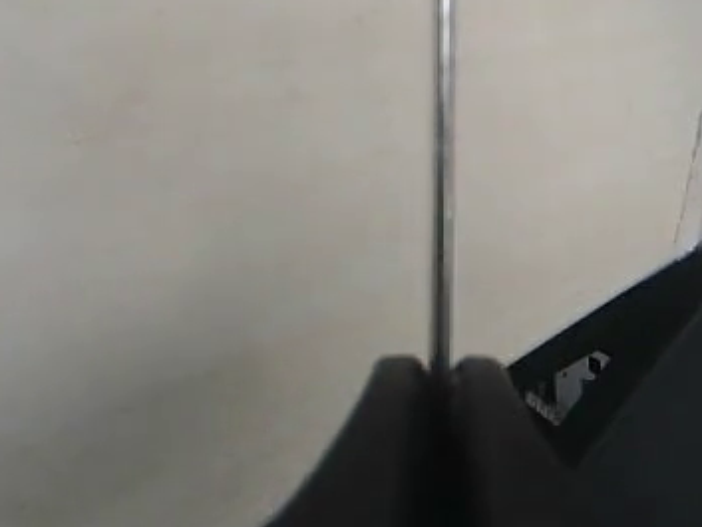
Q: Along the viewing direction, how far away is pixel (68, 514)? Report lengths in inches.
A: ~7.8 inches
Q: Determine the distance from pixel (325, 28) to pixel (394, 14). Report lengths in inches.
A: ~1.1 inches
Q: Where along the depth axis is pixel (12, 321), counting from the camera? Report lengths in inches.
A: ~7.2 inches
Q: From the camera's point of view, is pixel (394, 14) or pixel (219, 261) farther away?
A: pixel (394, 14)
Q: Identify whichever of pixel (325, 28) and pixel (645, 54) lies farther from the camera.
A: pixel (645, 54)
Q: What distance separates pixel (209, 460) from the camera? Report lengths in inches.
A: ~8.7 inches
